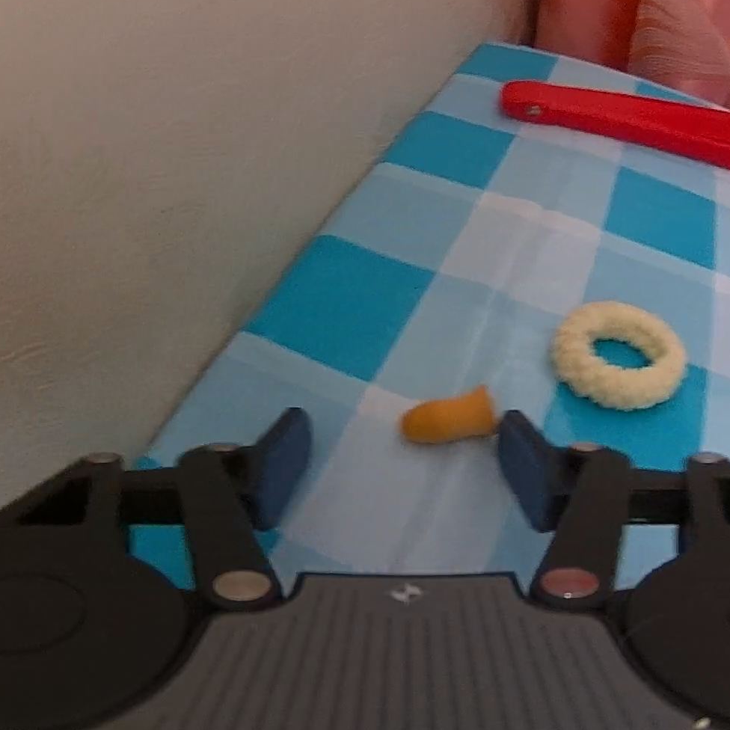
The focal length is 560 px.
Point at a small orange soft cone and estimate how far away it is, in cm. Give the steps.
Position in the image: (446, 421)
Edge pixels: (401, 435), (495, 407)
Apparent size = √((495 - 401)² + (435 - 407)²) = 98 px
True size ≈ 2.9 cm
Depth = focal length × true size / apparent size = 560 × 2.9 / 98 = 16.6 cm
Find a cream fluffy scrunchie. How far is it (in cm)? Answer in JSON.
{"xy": [618, 354], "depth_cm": 18.8}
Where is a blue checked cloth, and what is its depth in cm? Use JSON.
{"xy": [353, 304], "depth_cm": 20.2}
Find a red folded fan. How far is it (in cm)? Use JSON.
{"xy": [652, 128], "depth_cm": 27.8}
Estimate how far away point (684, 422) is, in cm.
17.0
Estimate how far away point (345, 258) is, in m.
0.218
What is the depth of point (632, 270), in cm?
21.8
